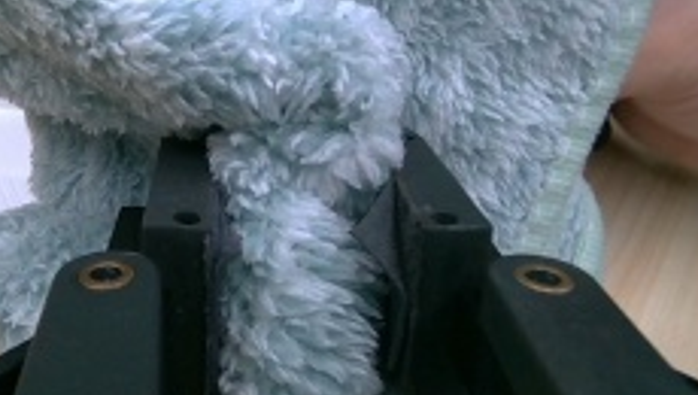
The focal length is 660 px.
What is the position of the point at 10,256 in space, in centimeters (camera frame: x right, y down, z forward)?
(-5.1, 0.9, 9.4)

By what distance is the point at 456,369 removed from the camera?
8.2 cm

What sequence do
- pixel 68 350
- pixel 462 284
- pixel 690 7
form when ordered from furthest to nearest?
pixel 690 7 → pixel 462 284 → pixel 68 350

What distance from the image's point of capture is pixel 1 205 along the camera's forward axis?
18.6 cm

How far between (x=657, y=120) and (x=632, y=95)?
0.67 inches

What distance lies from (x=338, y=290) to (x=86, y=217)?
4.4 centimetres

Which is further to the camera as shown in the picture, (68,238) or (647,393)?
(68,238)

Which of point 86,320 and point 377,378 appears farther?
point 377,378

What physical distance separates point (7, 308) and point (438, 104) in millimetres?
70

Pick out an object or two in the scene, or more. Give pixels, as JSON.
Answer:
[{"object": "towel", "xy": [229, 7]}]

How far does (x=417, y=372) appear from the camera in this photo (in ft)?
0.267

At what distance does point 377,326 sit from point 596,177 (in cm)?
20.3

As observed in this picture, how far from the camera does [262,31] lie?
7.9cm

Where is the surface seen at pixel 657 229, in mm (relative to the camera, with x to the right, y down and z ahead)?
(107, 10, 257)

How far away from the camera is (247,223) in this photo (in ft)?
0.274

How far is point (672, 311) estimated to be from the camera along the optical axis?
0.772 feet

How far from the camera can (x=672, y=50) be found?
0.656 ft

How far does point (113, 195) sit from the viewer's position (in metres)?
0.101
